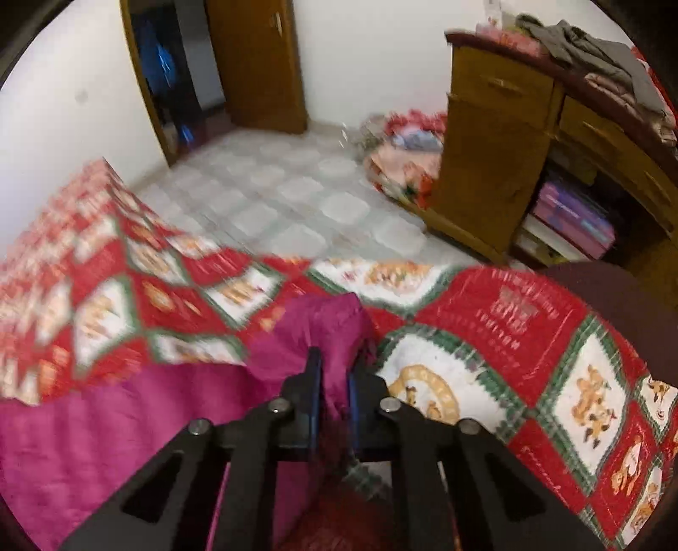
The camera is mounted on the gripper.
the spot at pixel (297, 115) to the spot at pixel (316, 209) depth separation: 0.444 m
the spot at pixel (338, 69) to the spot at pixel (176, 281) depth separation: 0.925 m
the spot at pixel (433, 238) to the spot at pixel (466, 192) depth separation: 0.292 m
